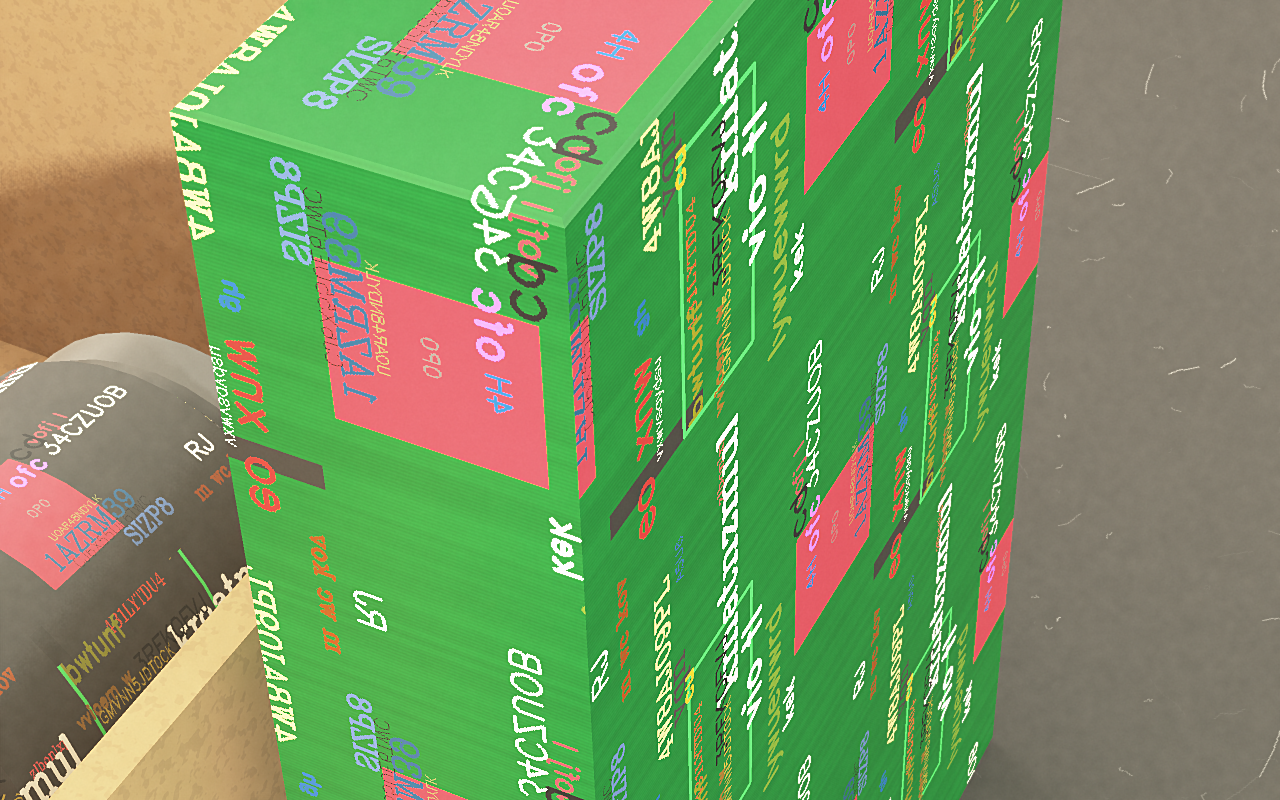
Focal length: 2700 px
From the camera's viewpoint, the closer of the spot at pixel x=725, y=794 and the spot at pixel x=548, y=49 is the spot at pixel x=548, y=49.
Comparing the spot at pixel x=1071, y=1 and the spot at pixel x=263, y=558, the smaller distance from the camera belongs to the spot at pixel x=263, y=558.
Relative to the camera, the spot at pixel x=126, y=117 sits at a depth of 25 inches.
